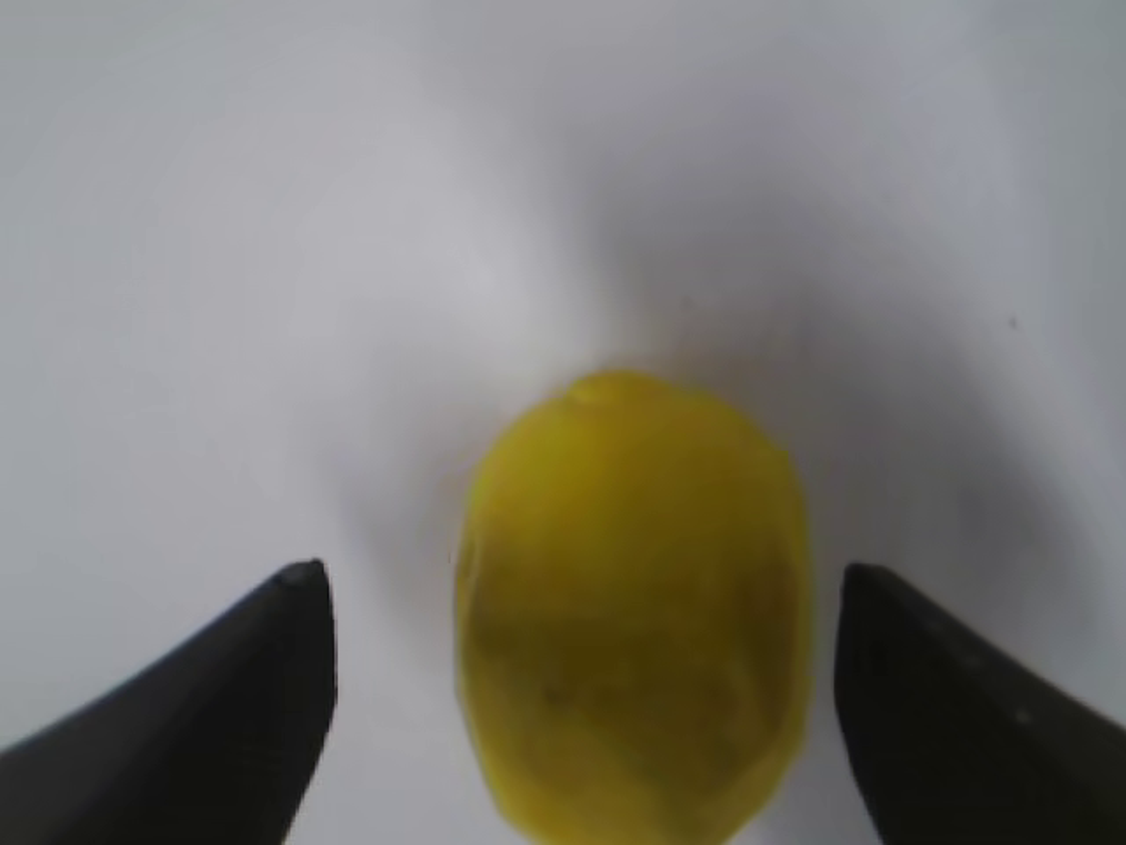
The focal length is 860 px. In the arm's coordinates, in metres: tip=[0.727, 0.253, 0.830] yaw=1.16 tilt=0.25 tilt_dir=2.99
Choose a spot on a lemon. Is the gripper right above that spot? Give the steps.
Lemon: pixel (630, 608)
Spot straight below the gripper: (584, 631)
Error right in the image ≈ 0.006 m
Error up in the image ≈ 0.008 m
Image right, in the arm's axes = (cos(yaw), sin(yaw)) = (cos(1.16), sin(1.16)) = (0.399, 0.917)
Image up, in the arm's axes = (-sin(yaw), cos(yaw)) = (-0.917, 0.399)
Move = error right * image right + error up * image up = 0.006 * (0.399, 0.917) + 0.008 * (-0.917, 0.399) = (-0.005, 0.009) m
Goal = tip + move = (0.727, 0.253) + (-0.005, 0.009) = (0.722, 0.262) m
Length of the move = sqrt((-0.005)^2 + 0.009^2) = 0.010 m
Lined up (within 0.02 m)? 0.010 < 0.02, so yes
